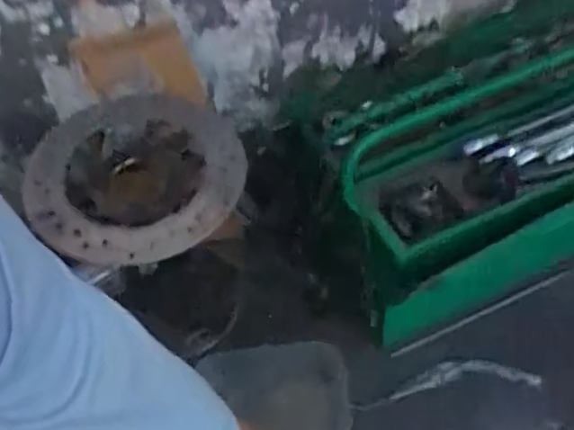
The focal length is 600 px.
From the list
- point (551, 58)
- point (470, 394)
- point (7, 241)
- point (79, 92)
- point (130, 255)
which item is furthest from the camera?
point (79, 92)

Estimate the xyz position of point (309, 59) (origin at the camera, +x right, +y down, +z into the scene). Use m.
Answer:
(0.034, -0.227, 0.877)

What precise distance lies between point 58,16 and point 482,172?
1.673 ft

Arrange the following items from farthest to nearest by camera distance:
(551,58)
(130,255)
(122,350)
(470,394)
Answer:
(470,394) > (551,58) > (130,255) > (122,350)

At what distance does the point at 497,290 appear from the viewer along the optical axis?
0.738m

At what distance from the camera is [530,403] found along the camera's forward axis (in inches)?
26.95

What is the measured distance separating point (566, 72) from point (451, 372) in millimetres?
382

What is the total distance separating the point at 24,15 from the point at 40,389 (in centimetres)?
55.8

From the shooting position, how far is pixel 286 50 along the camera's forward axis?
82.3 cm

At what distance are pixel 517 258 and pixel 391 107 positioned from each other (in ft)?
0.826

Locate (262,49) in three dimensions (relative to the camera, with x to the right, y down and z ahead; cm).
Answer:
(-3.4, -22.5, 81.7)

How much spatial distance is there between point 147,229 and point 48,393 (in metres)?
0.296

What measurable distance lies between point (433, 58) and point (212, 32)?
1.233 ft

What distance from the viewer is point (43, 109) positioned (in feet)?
2.509

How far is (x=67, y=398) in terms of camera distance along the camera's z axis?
0.262 metres

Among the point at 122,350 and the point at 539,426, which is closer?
the point at 122,350

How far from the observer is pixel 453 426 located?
68.0cm

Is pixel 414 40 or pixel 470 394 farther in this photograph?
pixel 414 40

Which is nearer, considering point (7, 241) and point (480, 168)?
point (7, 241)

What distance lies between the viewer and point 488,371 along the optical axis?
27.95 inches

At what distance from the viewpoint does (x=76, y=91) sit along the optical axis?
782mm

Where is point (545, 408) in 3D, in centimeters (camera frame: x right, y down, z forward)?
(29.3, 21.9, 67.8)

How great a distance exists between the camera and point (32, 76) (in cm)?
73.7
